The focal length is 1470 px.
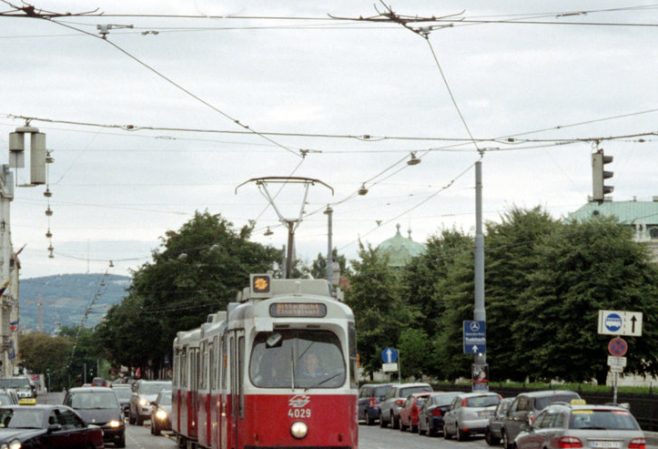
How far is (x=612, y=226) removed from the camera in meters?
69.8

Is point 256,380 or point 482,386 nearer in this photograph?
point 256,380

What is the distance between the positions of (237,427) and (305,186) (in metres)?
10.8

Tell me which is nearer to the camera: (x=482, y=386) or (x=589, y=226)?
(x=482, y=386)

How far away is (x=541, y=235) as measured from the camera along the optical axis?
245ft

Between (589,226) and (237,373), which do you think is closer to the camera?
(237,373)

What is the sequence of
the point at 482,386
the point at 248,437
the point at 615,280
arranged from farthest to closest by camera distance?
the point at 615,280
the point at 482,386
the point at 248,437

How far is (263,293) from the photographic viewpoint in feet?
80.2

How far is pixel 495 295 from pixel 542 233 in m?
3.96

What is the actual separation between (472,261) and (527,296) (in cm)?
405

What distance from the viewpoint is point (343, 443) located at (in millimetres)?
23219

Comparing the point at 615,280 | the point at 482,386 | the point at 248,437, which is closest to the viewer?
the point at 248,437

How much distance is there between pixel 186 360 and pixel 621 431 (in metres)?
13.3

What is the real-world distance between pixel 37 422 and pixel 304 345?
6645 millimetres

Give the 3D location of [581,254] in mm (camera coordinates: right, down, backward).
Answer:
(11614, 1399, -68558)

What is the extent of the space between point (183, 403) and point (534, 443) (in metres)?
11.9

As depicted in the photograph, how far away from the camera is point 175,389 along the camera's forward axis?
41.3m

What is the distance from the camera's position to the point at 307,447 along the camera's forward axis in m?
23.1

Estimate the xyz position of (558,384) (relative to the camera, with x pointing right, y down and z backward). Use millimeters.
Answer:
(9651, 6755, -62355)

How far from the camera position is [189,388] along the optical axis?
35.5 metres

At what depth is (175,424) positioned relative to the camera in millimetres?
41007

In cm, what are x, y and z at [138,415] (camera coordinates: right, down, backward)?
(-763, 768, -5861)

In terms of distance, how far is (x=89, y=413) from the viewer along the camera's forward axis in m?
38.5
